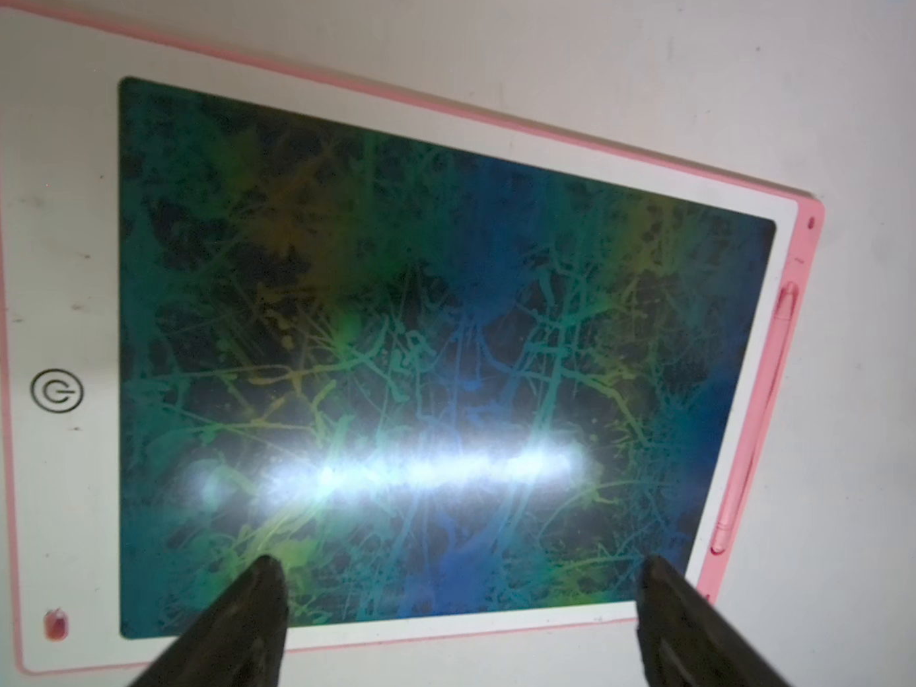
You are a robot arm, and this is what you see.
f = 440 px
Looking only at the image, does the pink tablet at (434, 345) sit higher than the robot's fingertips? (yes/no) yes
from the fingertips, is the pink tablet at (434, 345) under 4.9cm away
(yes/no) no
